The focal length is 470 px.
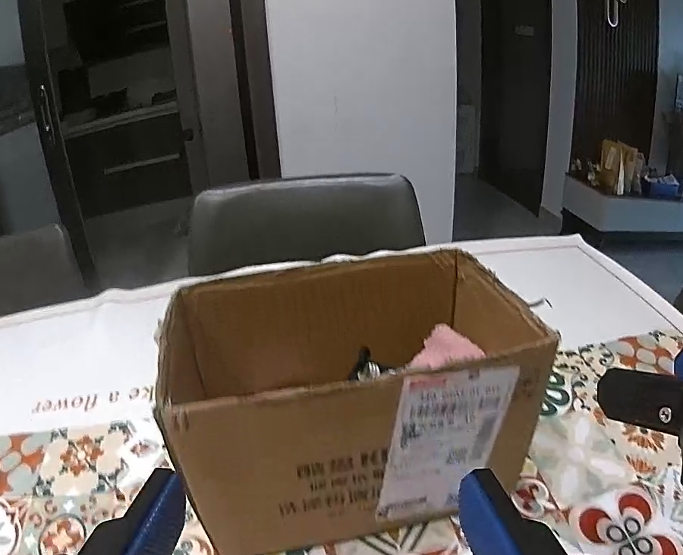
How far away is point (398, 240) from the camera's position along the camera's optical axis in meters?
0.737

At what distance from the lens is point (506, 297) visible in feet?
1.017

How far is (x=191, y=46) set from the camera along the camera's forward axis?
1405 mm

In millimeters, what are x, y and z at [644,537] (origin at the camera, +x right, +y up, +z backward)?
(246, -192, -269)

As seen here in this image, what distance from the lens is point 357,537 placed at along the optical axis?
301mm

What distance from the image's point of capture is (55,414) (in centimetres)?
42.4

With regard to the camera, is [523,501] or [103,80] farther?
[103,80]

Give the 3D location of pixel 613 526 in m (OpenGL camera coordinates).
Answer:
(0.221, -0.186, -0.285)

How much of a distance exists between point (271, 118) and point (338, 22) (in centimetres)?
36.8

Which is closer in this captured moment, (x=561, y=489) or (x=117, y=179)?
(x=561, y=489)

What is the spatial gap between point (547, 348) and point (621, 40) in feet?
9.168

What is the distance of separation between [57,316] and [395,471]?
1.914 feet

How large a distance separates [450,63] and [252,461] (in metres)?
1.455

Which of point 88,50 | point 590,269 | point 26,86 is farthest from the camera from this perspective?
point 88,50

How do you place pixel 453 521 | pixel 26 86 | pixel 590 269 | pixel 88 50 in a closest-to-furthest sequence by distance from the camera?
pixel 453 521
pixel 590 269
pixel 26 86
pixel 88 50

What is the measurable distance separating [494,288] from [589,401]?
0.201m

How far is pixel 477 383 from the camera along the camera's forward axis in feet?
0.812

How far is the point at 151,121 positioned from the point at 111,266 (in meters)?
1.226

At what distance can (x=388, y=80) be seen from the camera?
1377 mm

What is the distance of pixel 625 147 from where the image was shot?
6.954 feet

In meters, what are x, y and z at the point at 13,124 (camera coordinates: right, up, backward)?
(-1.114, 0.589, -1.271)

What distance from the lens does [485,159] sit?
356.0 centimetres

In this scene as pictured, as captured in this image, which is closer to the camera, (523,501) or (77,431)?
(523,501)
